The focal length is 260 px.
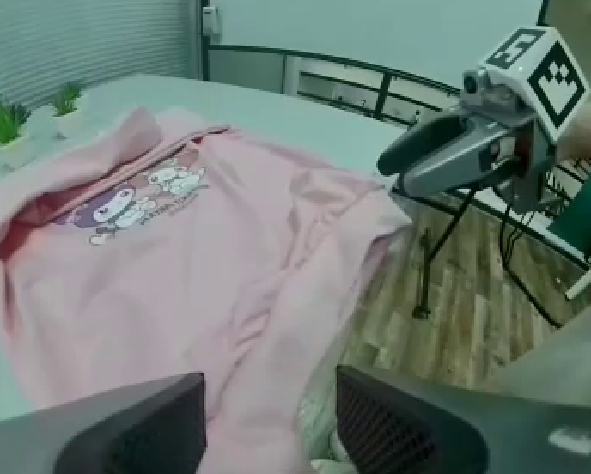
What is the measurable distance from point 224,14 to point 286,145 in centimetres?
96.0

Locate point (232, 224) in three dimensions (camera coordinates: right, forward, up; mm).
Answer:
(-57, 231, 12)

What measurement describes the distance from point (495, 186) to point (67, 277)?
389 mm

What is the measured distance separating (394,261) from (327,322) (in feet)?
4.05

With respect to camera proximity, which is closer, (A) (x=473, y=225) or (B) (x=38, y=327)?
(B) (x=38, y=327)

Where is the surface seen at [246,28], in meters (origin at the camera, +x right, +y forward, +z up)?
(-0.173, 0.867, 0.836)

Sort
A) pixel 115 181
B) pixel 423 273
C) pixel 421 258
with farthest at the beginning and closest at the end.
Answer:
pixel 421 258 > pixel 423 273 > pixel 115 181

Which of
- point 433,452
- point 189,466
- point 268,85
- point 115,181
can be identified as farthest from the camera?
point 268,85

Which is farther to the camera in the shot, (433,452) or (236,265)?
(236,265)

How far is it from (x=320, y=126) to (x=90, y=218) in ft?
1.36

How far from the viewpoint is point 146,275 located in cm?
17.8

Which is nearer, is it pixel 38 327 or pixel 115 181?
pixel 38 327

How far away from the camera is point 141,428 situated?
0.187 ft

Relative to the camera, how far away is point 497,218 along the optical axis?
1794mm

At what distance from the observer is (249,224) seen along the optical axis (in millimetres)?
232

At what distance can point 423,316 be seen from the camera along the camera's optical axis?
106.1 cm

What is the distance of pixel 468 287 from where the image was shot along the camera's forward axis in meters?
1.24

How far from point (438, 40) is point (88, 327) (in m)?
1.07

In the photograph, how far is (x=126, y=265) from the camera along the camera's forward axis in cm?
18.2

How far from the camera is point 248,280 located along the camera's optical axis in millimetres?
187

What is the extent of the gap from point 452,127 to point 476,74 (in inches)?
2.27

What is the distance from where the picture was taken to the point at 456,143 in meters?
0.20

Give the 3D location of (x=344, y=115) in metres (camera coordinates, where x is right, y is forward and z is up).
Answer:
(0.113, 0.555, 0.270)
